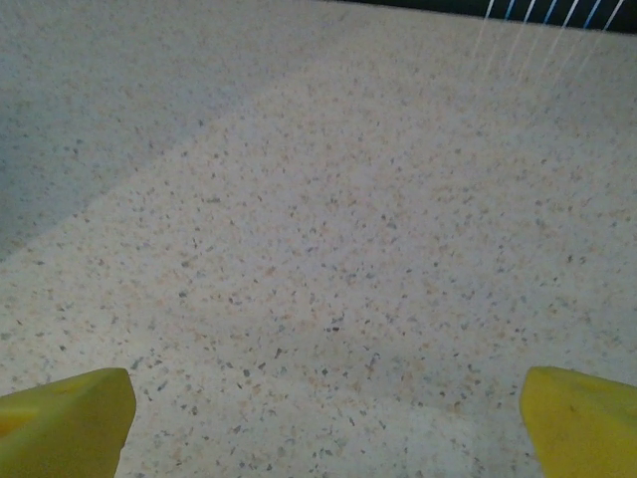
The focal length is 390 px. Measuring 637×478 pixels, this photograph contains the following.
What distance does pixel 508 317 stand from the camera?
7.22 inches

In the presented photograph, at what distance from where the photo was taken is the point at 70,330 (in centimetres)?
17.4

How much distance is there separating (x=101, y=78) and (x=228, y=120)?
118 millimetres

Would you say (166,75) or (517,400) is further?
(166,75)

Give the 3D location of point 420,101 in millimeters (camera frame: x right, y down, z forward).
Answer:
(74, -105, 287)

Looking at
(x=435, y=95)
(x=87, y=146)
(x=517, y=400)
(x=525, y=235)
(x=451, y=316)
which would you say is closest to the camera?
(x=517, y=400)

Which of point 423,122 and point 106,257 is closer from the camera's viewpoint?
point 106,257

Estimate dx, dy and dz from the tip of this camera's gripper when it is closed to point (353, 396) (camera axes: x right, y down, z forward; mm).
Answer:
(13, 29, 67)

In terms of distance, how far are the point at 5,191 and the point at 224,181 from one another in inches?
4.97

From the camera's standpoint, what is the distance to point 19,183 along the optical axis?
0.748 ft

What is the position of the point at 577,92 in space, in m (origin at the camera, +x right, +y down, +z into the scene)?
(0.201, -0.118, 0.300)

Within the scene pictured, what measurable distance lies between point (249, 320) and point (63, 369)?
0.263 feet

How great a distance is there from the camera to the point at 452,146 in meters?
0.257

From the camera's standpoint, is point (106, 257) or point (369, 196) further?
point (369, 196)

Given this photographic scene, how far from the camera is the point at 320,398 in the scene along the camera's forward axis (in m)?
0.159

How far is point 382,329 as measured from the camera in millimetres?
178

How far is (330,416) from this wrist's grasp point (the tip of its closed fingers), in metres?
0.071

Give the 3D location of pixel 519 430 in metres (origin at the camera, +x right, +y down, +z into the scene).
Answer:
(0.079, 0.075, 0.153)

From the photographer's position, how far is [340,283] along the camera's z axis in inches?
7.58

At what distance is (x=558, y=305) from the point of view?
0.615 ft

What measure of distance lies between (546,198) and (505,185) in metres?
0.025

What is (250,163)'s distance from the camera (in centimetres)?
24.3

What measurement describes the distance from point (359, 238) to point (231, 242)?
6.8cm

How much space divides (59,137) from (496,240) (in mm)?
279

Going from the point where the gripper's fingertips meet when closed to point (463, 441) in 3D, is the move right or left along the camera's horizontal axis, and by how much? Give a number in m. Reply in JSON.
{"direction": "right", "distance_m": 0.055}

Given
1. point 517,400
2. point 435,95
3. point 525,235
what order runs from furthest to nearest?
point 435,95 → point 525,235 → point 517,400

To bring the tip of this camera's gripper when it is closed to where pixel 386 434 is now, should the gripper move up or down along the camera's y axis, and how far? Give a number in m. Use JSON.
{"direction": "down", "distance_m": 0.040}
